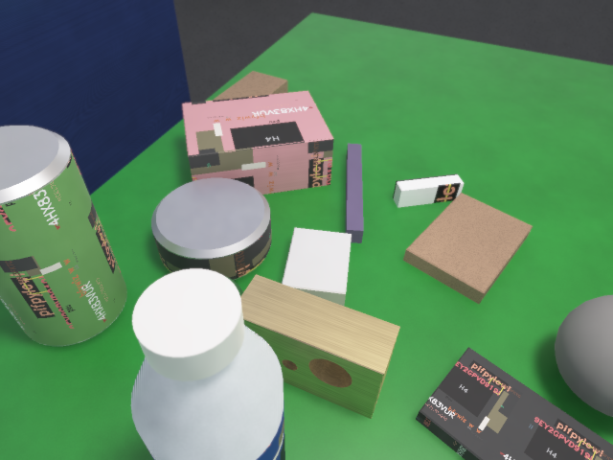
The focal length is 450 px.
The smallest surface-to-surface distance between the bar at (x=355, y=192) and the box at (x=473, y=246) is 3.5 cm.
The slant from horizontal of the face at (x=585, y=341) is 63 deg.
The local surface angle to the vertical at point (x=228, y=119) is 90 deg.
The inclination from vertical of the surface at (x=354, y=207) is 90 deg.
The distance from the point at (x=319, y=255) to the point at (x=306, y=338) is 9.7 cm.
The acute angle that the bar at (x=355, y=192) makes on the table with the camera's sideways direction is 86 deg.
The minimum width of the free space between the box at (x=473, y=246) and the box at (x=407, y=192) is 0.4 cm.
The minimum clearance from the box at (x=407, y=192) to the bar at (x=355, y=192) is 2.8 cm.
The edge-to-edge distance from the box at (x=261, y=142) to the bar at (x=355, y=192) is 1.4 cm.
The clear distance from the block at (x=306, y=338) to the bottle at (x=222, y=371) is 3.2 cm.
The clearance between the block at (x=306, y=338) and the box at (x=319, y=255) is 2.4 cm.
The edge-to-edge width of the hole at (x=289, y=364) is 0.9 cm.
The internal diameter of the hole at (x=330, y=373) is 2.5 cm.
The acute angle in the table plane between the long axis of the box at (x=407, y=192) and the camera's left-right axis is 12 deg.
